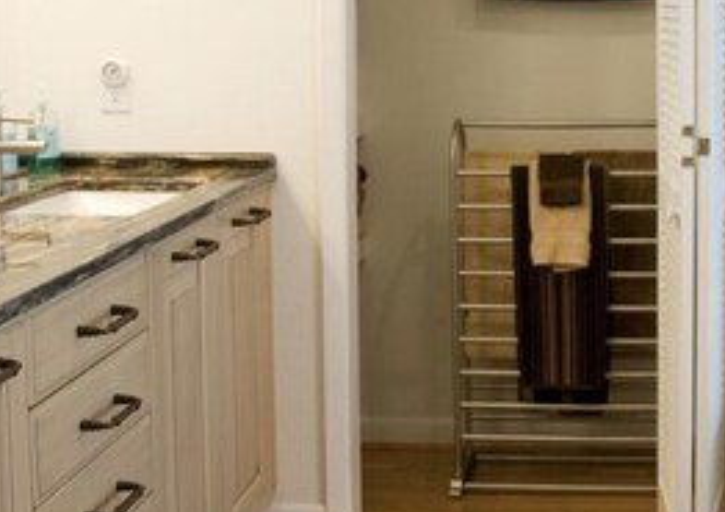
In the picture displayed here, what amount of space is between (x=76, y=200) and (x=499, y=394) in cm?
158

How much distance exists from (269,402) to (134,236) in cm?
115

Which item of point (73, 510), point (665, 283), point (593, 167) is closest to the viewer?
point (73, 510)

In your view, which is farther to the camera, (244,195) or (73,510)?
(244,195)

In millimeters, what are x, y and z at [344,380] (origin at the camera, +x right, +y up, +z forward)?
(-42, -318, 3871)

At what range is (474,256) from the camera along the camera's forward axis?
4505 mm

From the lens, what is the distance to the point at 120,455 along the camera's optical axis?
2.80m

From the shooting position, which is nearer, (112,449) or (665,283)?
(112,449)

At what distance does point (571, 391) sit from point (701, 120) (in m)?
1.37

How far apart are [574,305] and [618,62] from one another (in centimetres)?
84

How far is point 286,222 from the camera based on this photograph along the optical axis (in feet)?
12.6

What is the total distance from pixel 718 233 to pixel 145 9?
1.56 m

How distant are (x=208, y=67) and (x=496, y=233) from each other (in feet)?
3.58

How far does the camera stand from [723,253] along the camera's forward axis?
3545mm

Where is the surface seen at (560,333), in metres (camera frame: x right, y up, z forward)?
(0.56, -0.22, 4.21)

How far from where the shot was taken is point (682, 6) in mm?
3188

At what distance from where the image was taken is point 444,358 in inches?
188

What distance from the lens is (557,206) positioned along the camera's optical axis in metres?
4.11

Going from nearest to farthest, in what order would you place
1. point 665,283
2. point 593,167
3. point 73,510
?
point 73,510 → point 665,283 → point 593,167

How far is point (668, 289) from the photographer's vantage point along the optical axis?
11.2 feet

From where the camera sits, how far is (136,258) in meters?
2.89

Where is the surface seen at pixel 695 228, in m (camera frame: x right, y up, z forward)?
(0.74, 0.06, 3.26)
